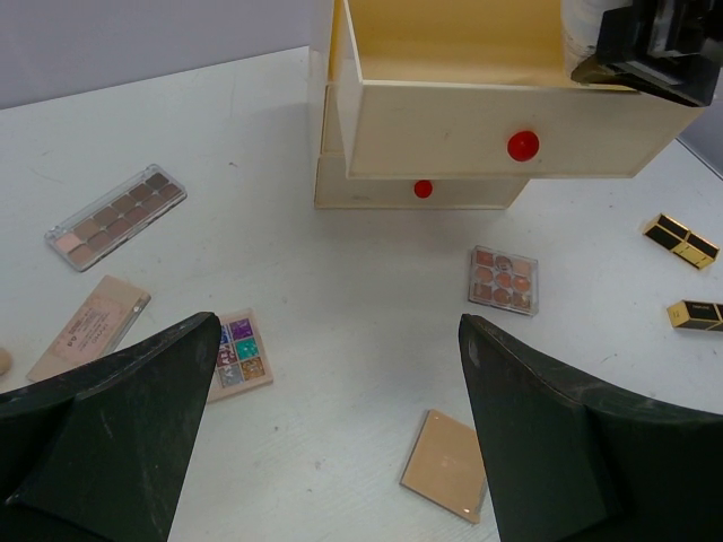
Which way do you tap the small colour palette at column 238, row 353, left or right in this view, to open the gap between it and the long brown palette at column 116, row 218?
right
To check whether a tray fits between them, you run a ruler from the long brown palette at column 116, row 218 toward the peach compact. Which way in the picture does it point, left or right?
right
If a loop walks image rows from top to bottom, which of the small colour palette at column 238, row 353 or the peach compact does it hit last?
the peach compact
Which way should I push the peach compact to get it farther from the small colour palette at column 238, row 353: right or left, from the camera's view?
right
